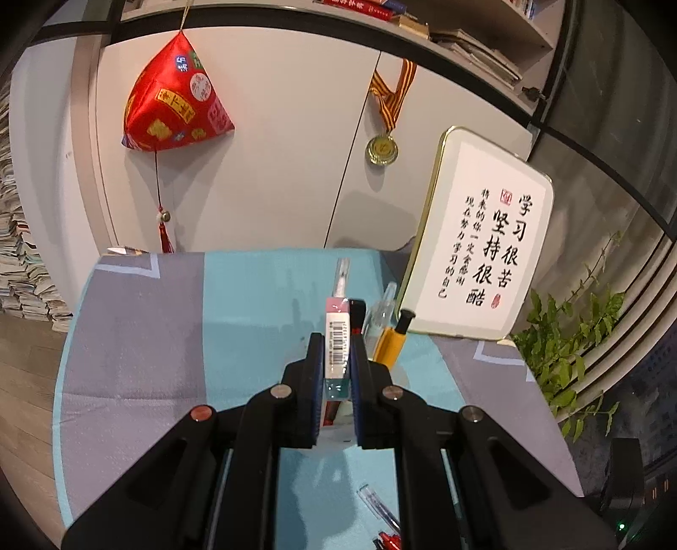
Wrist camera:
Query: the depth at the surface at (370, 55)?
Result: 0.333 m.
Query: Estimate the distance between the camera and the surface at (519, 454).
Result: 0.043 m.
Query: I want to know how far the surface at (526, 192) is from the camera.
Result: 0.251 m.
